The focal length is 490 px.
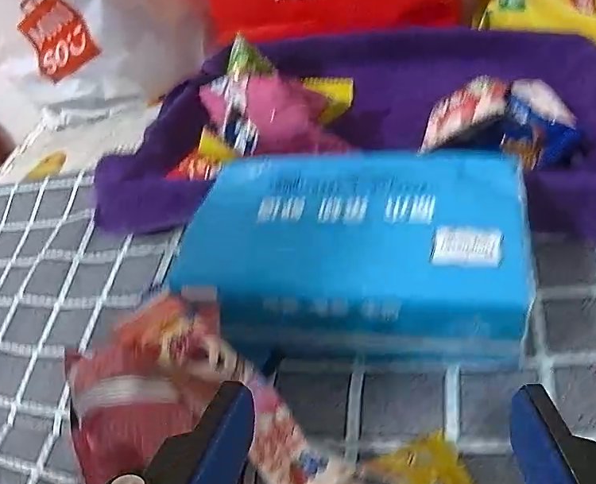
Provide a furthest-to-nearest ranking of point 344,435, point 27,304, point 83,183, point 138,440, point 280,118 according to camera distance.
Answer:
point 83,183, point 27,304, point 280,118, point 344,435, point 138,440

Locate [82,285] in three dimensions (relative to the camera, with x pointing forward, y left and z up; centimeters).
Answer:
(31.3, 14.9, -2.8)

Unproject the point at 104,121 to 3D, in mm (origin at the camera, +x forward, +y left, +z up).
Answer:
(495, 213, 130)

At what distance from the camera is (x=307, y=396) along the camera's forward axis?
218mm

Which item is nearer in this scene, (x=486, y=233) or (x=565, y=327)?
(x=486, y=233)

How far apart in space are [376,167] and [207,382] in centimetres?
12.1

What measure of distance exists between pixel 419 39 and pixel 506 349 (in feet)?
0.97

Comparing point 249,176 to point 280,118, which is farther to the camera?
point 280,118

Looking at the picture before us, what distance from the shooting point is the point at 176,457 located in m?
0.09

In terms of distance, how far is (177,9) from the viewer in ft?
1.45

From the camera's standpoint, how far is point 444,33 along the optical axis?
374 millimetres

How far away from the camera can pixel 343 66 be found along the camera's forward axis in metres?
0.42

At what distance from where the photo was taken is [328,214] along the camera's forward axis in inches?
8.23

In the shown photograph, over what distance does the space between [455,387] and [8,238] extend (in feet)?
1.25

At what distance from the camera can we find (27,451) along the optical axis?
229 millimetres

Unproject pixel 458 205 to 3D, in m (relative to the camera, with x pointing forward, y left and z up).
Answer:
(0.194, -0.065, 0.015)

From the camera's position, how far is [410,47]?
0.39 meters

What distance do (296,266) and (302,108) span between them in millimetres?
121

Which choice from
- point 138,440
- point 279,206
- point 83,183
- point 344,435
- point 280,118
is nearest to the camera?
point 138,440

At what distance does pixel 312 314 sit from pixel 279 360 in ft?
0.17

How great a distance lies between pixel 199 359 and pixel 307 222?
0.241 ft

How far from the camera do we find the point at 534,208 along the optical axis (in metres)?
0.23
